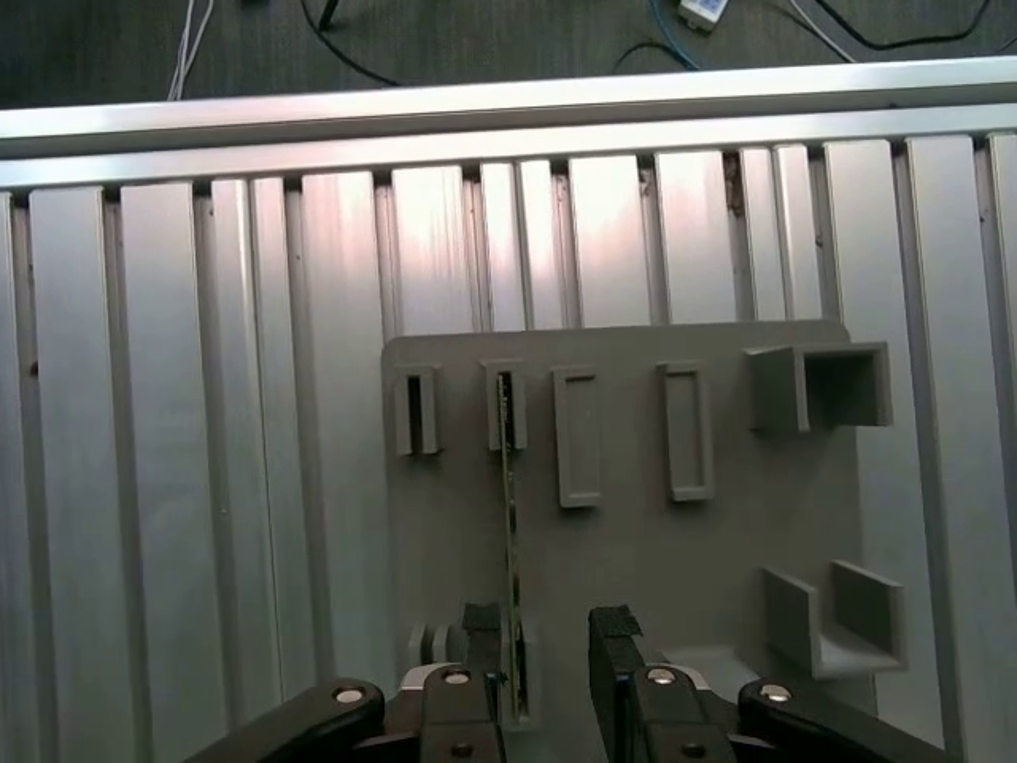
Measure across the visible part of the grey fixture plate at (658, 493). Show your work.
True span ≈ 20.5 cm
Edges: (392, 553), (861, 531)
Span in the image = √((861 − 392)² + (553 − 531)²) = 470 px
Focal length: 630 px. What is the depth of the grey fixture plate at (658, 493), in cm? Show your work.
Depth = focal length × true span / span in the image = 630 × 20.5 / 470 = 27.5 cm
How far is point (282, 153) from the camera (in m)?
0.278
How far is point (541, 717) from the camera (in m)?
0.267
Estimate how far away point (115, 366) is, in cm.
27.6
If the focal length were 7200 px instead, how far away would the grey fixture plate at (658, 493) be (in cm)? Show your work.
Depth = focal length × true span / span in the image = 7200 × 20.5 / 470 = 314.0 cm
